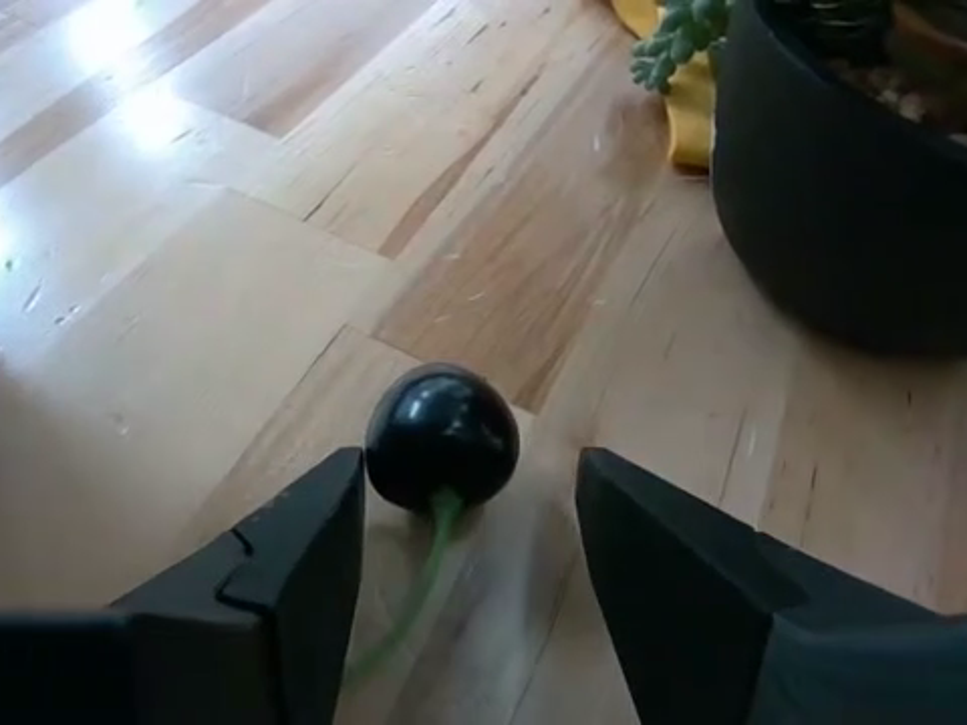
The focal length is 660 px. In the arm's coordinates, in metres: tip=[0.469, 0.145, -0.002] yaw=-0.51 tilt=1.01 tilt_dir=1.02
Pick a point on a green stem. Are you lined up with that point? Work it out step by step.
Green stem: pixel (448, 506)
Going straight down, the gripper lands at: (483, 481)
Gap right in the image ≈ -0.006 m
Gap up in the image ≈ -0.003 m
Image right, in the arm's axes = (cos(yaw), sin(yaw)) = (cos(-0.51), sin(-0.51)) = (0.873, -0.488)
Image up, in the arm's axes = (-sin(yaw), cos(yaw)) = (0.488, 0.873)
Move = gap right × image right + gap up × image up = -0.006 × (0.873, -0.488) + (-0.003) × (0.488, 0.873) = (-0.007, 0.000) m
Target = tip + move = (0.469, 0.145) + (-0.007, 0.000) = (0.462, 0.145) m
Distance to move = √((-0.007)² + 0.000²) = 0.007 m
Lined up (within 0.02 m)? 0.007 < 0.02, so yes
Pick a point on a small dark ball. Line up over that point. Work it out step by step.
Small dark ball: pixel (444, 425)
Going straight down, the gripper lands at: (483, 481)
Gap right in the image ≈ -0.007 m
Gap up in the image ≈ 0.005 m
Image right, in the arm's axes = (cos(yaw), sin(yaw)) = (cos(-0.51), sin(-0.51)) = (0.873, -0.488)
Image up, in the arm's axes = (-sin(yaw), cos(yaw)) = (0.488, 0.873)
Move = gap right × image right + gap up × image up = -0.007 × (0.873, -0.488) + 0.005 × (0.488, 0.873) = (-0.004, 0.008) m
Target = tip + move = (0.469, 0.145) + (-0.004, 0.008) = (0.465, 0.153) m
Distance to move = √((-0.004)² + 0.008²) = 0.009 m
Lined up before the move (within 0.02 m)? 0.009 < 0.02, so yes
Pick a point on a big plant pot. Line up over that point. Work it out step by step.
Big plant pot: pixel (895, 232)
Going straight down, the gripper lands at: (483, 481)
Gap right in the image ≈ 0.069 m
Gap up in the image ≈ 0.034 m
Image right, in the arm's axes = (cos(yaw), sin(yaw)) = (cos(-0.51), sin(-0.51)) = (0.873, -0.488)
Image up, in the arm's axes = (-sin(yaw), cos(yaw)) = (0.488, 0.873)
Move = gap right × image right + gap up × image up = 0.069 × (0.873, -0.488) + 0.034 × (0.488, 0.873) = (0.077, -0.004) m
Target = tip + move = (0.469, 0.145) + (0.077, -0.004) = (0.546, 0.141) m
Distance to move = √(0.077² + (-0.004)²) = 0.077 m
Lined up before the move (within 0.02 m)? 0.077 ≥ 0.02, so no
